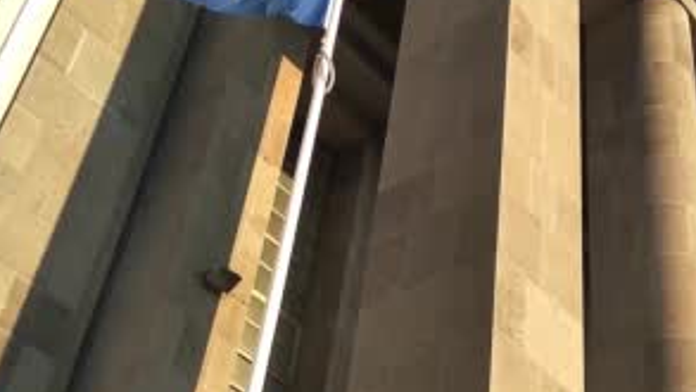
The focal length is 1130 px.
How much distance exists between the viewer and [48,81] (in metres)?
15.0

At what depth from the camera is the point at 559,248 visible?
11.3 meters

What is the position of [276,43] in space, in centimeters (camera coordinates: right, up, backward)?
(-107, 230, -1711)

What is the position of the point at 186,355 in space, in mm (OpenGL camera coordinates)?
(-1910, -1896, -13865)

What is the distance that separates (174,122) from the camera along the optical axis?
16308 mm

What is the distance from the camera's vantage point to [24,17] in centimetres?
933

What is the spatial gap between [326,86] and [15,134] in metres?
6.03

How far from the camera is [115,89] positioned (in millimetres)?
15786

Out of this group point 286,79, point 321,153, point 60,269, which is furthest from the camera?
point 321,153

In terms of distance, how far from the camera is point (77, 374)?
44.9 feet

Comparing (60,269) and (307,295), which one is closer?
(60,269)

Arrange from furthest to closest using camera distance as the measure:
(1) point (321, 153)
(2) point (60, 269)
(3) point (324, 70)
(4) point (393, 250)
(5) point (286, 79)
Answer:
1. (1) point (321, 153)
2. (5) point (286, 79)
3. (2) point (60, 269)
4. (4) point (393, 250)
5. (3) point (324, 70)

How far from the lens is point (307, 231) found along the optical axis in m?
20.1

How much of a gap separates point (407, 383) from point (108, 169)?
21.5 feet

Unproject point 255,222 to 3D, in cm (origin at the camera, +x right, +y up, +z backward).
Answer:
(-124, -35, -1547)

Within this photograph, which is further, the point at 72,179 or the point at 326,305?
the point at 326,305

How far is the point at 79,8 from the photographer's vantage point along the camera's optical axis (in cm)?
1590

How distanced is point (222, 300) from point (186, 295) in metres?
0.56

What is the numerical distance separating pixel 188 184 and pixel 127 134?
1277 mm

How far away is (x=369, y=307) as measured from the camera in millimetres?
11089

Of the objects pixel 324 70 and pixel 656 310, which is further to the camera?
pixel 656 310

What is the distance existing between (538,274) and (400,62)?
12.6ft

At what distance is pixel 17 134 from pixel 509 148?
6.38 meters
